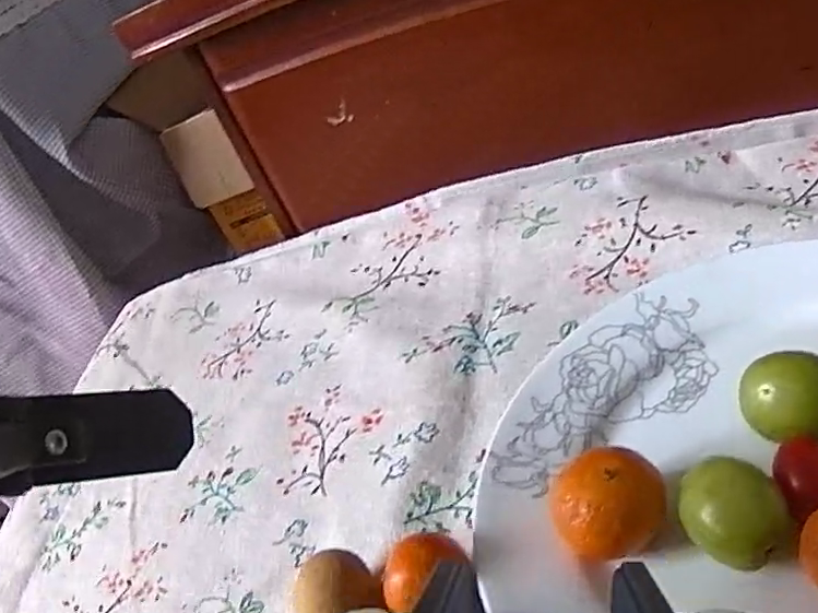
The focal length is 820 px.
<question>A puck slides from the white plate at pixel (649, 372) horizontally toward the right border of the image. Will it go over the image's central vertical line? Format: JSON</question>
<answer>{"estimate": "no"}</answer>
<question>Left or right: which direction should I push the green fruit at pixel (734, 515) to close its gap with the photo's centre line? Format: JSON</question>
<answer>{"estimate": "left"}</answer>
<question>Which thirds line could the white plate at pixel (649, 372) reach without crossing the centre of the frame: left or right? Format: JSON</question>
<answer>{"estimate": "right"}</answer>
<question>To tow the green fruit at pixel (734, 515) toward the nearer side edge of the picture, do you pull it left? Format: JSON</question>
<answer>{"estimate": "no"}</answer>
